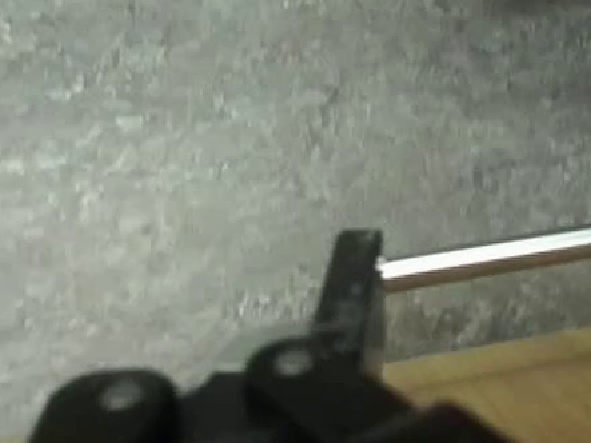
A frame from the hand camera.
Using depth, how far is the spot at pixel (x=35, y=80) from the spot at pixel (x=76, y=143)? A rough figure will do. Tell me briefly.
Somewhere around 0.07 m.

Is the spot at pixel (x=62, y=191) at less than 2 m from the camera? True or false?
true

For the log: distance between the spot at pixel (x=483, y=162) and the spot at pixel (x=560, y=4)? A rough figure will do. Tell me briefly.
I get 0.18 m.

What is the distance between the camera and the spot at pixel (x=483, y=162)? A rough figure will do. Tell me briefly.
That's 0.96 m.

